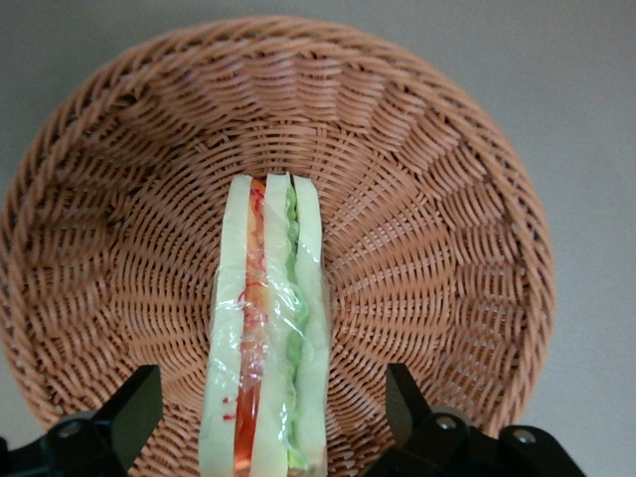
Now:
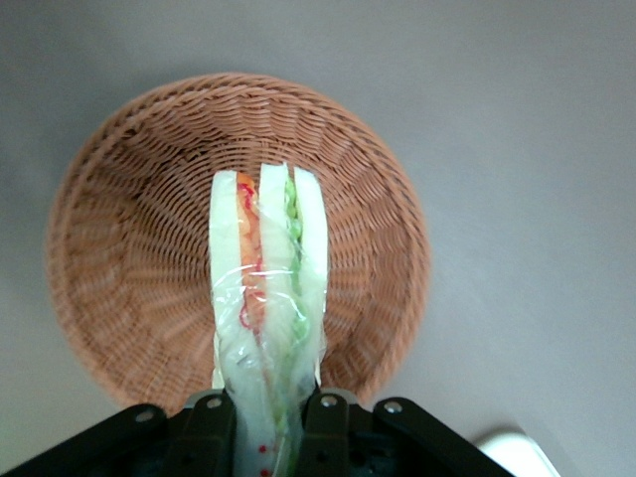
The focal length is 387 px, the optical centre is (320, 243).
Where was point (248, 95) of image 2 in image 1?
[312, 55]
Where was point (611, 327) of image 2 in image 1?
out of view
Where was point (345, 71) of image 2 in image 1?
[447, 32]
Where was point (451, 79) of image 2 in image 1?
[602, 55]
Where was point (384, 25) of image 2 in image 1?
out of view
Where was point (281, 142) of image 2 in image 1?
[345, 131]
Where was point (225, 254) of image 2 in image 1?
moved
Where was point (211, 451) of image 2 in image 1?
on the gripper
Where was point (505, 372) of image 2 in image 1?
[605, 459]
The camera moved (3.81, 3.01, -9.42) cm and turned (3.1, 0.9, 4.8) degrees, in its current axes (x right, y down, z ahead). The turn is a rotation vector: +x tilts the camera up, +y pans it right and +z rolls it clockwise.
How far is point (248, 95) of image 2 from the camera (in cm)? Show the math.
Match in image 1: (312, 55)
Lens distortion: small
Corrected for the turn = (312, 55) rotated by (-3.1, -0.9, -4.8) degrees = (292, 82)
Shift in x = 292 − 248 = 44 px
Pixels from centre = 292 − 320 = -28 px
Depth = (focal length × move right − pixels from centre × move ahead) ÷ shift = (387 × 3.81 − (-28) × (-9.42)) ÷ 44 = (1474.47 − 263.76) ÷ 44 = 1210.71 ÷ 44 = 27.5 cm
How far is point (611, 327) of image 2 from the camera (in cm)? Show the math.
Match in image 1: out of view, so can't triangulate
Estimated depth ≈ 36.1 cm
